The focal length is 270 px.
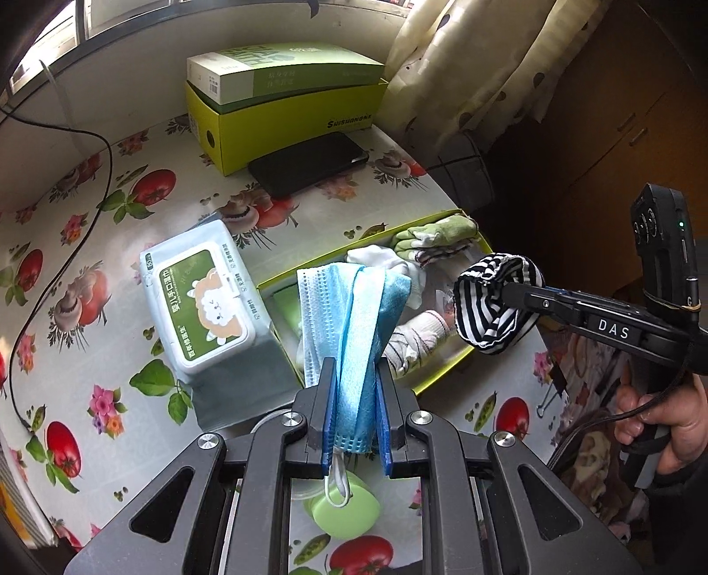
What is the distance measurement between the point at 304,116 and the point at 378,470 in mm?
430

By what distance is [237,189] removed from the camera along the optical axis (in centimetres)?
30.2

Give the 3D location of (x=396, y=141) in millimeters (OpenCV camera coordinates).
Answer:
(85, -297, 454)

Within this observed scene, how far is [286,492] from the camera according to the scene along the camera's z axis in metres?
0.06

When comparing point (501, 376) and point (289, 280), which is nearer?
point (289, 280)

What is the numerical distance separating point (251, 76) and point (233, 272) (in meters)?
0.21

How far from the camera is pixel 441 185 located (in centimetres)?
63.9

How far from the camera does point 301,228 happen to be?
0.30 metres

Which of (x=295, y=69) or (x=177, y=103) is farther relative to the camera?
(x=177, y=103)

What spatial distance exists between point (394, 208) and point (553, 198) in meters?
0.77

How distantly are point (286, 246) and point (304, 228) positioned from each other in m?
0.03

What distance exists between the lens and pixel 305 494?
0.518 feet

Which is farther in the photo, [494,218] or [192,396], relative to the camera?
[494,218]

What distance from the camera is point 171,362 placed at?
0.550 feet

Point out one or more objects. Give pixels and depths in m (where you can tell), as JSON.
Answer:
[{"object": "green round case", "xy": [349, 508]}, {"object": "black cable", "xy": [79, 246]}, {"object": "sock", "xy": [495, 304], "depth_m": 0.200}, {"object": "yellow-green box", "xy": [283, 105], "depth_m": 0.264}, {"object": "yellow-green tray", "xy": [336, 252], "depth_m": 0.263}, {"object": "black phone", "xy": [309, 163], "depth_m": 0.334}]

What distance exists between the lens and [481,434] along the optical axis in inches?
10.56

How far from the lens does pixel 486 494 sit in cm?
5.7

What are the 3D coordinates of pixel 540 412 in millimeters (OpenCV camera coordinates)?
(273, 168, 299)
